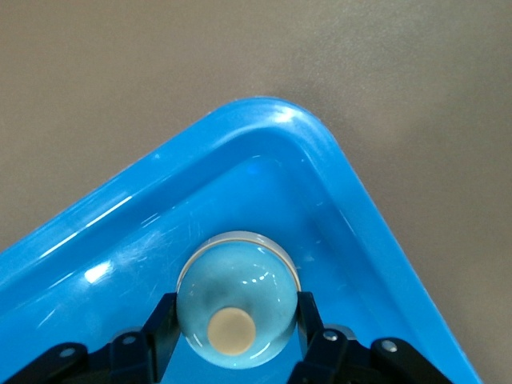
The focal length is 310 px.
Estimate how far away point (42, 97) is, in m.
0.165
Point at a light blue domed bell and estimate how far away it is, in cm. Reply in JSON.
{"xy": [235, 299], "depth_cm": 13.0}
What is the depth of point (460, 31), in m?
0.156
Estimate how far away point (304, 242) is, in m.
0.166
